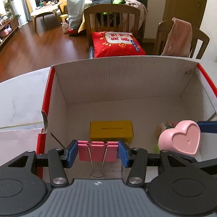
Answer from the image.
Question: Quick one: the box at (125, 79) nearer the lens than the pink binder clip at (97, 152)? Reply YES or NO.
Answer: NO

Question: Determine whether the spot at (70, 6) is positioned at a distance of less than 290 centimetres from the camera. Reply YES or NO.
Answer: YES

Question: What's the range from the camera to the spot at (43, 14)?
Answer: 202.0 centimetres

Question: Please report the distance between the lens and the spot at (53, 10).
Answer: 200.9 centimetres

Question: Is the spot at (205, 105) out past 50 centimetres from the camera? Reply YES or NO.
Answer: NO

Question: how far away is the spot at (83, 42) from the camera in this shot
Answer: 183.0 centimetres

